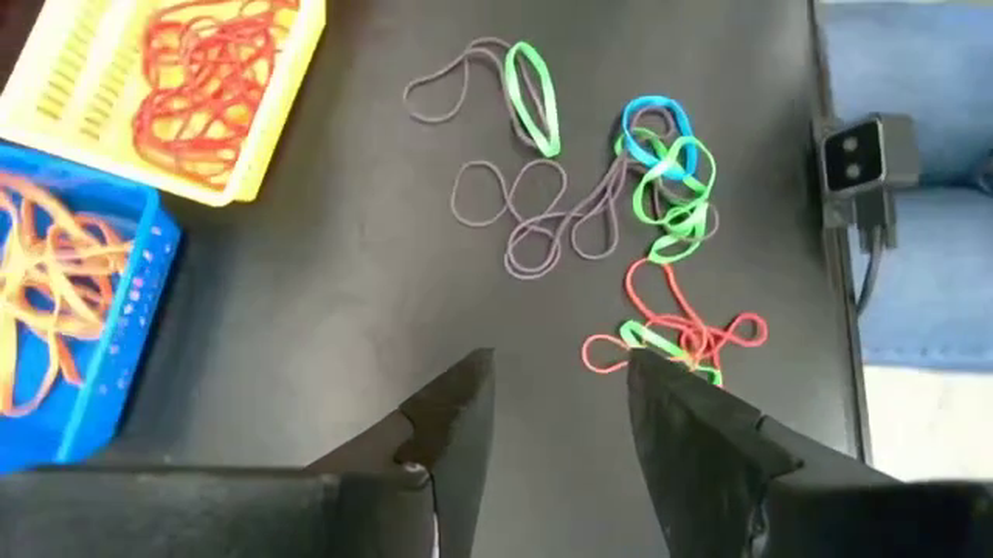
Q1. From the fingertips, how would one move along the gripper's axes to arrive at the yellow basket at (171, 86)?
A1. 20.6 cm to the left; 6.5 cm up; 21.8 cm forward.

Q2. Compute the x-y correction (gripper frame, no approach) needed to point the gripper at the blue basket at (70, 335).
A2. 24.2 cm to the left; 6.2 cm down.

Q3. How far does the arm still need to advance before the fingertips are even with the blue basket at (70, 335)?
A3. 14.4 cm.

